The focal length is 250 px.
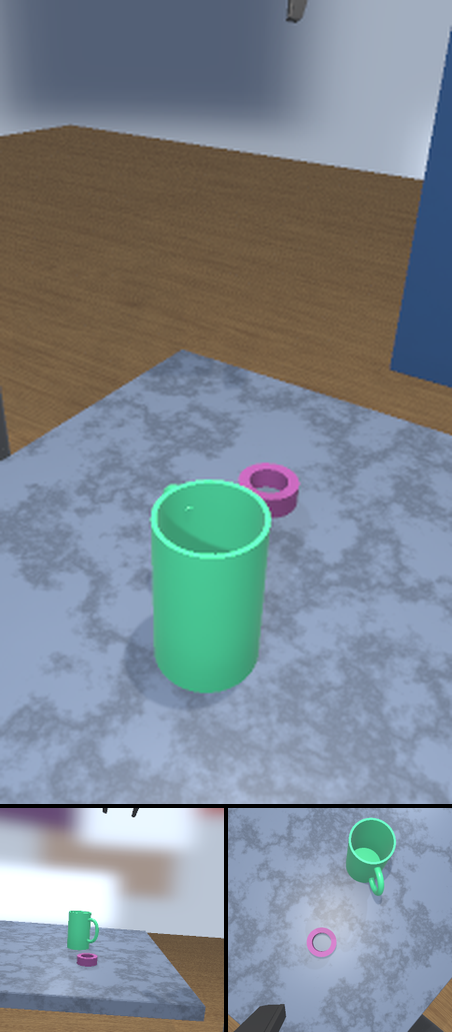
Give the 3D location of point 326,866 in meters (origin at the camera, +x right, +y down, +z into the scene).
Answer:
(-0.024, -0.097, 0.459)

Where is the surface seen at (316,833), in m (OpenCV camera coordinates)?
(-0.041, -0.157, 0.464)

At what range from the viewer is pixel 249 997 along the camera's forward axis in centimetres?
43.6

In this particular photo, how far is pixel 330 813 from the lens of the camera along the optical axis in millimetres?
468

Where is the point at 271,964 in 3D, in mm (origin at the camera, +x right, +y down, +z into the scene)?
(-116, 76, 442)

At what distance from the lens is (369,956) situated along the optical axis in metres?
0.445

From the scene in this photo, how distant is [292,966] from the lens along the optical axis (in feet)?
1.450

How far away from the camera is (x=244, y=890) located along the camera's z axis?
0.453 meters

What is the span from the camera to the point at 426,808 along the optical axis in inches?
18.62

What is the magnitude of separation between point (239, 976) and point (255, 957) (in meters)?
0.041

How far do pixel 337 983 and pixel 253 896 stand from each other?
0.209m

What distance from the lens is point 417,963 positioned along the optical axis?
1.461 ft

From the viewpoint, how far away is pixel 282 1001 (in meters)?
0.436

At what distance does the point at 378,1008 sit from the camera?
437 mm
